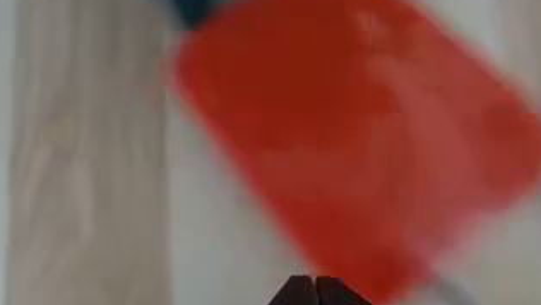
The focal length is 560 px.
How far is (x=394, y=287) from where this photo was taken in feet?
0.406

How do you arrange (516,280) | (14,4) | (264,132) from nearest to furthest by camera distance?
1. (516,280)
2. (264,132)
3. (14,4)

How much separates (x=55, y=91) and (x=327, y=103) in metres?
0.077

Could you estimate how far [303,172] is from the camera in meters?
0.136

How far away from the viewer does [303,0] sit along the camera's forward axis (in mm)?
153

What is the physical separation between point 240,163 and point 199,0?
49 millimetres

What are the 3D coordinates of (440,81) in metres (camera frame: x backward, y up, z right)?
(-0.138, 0.017, 0.041)

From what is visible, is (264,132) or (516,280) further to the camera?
(264,132)

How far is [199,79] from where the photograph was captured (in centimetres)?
15.0

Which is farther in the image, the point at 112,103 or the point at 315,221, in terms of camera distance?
the point at 112,103

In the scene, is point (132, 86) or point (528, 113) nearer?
point (528, 113)

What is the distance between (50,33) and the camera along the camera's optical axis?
165 mm

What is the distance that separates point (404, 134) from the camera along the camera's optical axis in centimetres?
13.4

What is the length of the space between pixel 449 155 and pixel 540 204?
0.074ft

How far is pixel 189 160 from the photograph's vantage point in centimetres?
14.4

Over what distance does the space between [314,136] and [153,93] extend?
0.046 m

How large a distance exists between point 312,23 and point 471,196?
60 mm

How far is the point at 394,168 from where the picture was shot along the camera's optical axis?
5.21 inches

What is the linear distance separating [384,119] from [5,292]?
0.106 meters

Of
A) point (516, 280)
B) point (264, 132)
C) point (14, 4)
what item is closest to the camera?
point (516, 280)

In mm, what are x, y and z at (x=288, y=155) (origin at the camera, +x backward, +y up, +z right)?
(-139, -1, 4)

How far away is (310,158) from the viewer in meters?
0.137

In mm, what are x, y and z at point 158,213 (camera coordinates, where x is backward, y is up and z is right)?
(-141, -16, -29)
